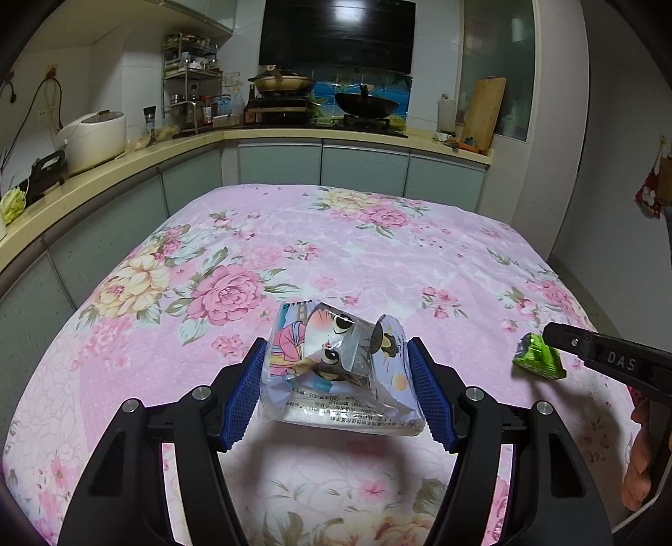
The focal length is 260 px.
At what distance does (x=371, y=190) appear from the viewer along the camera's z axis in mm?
1054

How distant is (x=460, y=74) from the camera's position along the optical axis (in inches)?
42.25

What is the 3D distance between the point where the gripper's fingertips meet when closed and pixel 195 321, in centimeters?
14.0

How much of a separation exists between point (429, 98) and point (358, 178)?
846 millimetres

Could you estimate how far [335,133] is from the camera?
36.24 inches

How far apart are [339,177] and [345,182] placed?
1.29 inches

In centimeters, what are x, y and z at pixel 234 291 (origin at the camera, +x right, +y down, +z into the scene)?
(-9.6, 1.2, 23.4)

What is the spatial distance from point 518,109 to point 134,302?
1.26m

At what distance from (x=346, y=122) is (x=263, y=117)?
43.5cm

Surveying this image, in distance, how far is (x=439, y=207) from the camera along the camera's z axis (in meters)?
0.46

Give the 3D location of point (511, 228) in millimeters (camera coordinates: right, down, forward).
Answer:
(379, -109, 458)

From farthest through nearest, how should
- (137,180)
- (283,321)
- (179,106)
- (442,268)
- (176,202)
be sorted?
(179,106) → (176,202) → (137,180) → (442,268) → (283,321)

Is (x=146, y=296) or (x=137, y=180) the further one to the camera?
(x=137, y=180)

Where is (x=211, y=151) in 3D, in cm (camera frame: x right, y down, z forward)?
(-49.5, -50.6, 85.4)

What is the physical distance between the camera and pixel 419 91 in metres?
1.19

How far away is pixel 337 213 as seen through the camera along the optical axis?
390 millimetres

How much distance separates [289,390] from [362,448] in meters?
0.08

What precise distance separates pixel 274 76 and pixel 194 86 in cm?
47.9

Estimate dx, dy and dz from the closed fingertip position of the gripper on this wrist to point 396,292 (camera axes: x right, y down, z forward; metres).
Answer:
(0.062, -0.022, 0.126)

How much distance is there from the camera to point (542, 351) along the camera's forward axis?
0.16 m

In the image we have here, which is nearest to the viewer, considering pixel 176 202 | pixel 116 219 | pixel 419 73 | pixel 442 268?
pixel 442 268

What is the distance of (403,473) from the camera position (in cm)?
11.7

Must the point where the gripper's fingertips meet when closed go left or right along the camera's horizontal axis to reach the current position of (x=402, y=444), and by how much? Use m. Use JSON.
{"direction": "right", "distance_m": 0.042}

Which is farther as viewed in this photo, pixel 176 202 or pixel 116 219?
pixel 176 202

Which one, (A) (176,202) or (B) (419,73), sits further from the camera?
(B) (419,73)

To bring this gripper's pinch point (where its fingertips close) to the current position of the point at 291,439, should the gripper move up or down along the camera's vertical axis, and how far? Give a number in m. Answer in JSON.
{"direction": "down", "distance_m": 0.062}

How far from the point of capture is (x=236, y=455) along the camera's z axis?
0.12 meters
